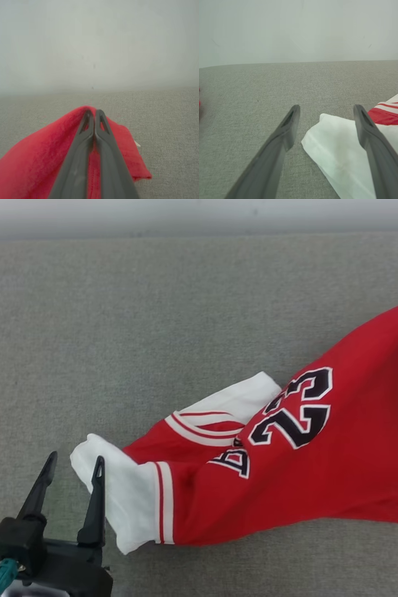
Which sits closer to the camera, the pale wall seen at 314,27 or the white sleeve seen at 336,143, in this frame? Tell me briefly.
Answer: Closer: the white sleeve
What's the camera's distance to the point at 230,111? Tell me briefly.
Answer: Looks like 220mm.
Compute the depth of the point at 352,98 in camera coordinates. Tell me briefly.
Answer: The camera is 211mm from the point at 352,98.
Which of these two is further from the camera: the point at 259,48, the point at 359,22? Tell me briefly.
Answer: The point at 259,48 is more distant.
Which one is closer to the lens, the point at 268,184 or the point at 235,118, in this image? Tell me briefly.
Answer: The point at 268,184 sits closer.
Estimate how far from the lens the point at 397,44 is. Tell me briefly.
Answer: The point at 397,44 sits about 476mm away.
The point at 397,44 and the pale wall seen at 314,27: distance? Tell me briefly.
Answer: I'd say 343mm.
